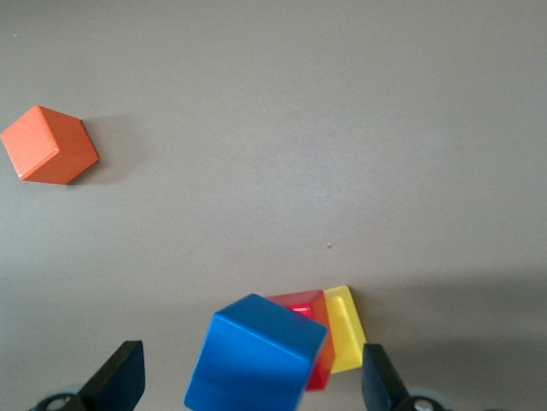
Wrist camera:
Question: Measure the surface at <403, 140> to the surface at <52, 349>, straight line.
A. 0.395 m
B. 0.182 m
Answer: A.

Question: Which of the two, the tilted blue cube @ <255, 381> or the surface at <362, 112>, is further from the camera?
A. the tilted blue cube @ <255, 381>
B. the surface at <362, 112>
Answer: B.

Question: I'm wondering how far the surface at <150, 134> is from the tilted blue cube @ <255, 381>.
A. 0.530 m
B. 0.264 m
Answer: B.

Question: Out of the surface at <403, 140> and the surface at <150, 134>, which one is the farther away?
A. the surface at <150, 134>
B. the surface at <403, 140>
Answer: A.

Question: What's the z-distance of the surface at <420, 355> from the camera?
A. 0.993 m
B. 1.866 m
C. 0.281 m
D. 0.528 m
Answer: C.

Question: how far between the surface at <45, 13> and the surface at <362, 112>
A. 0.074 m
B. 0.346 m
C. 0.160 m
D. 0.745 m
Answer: B.

